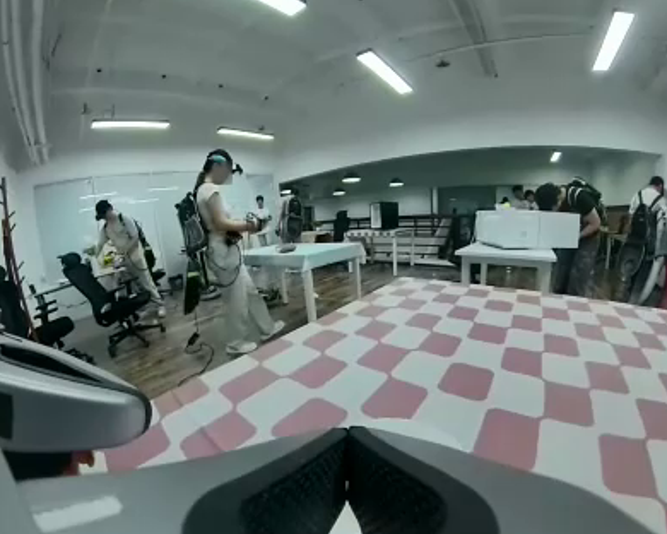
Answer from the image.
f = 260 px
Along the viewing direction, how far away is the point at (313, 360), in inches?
16.5 inches or so.
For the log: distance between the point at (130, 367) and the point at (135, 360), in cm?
They're about 12.3 centimeters apart.
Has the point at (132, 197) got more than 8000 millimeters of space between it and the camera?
no
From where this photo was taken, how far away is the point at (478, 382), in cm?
Close to 30.5 centimeters.
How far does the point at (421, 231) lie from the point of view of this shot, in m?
Somewhere near 5.140 meters.
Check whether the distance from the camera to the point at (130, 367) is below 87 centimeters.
no
